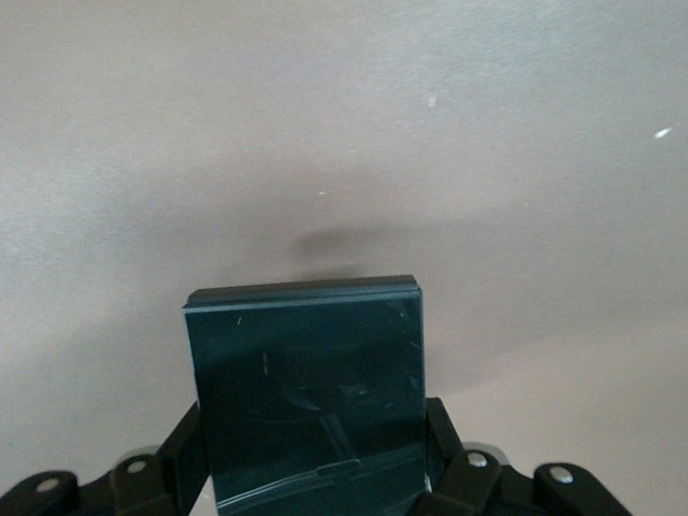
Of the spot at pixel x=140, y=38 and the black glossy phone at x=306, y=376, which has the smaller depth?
the black glossy phone at x=306, y=376
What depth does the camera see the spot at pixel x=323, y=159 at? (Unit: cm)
17.0 centimetres
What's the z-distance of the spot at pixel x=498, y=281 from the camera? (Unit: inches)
7.4 inches
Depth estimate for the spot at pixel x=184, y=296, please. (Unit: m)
0.183 metres
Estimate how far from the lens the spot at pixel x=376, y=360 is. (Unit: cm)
12.7 centimetres
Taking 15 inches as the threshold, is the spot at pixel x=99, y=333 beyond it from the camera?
no
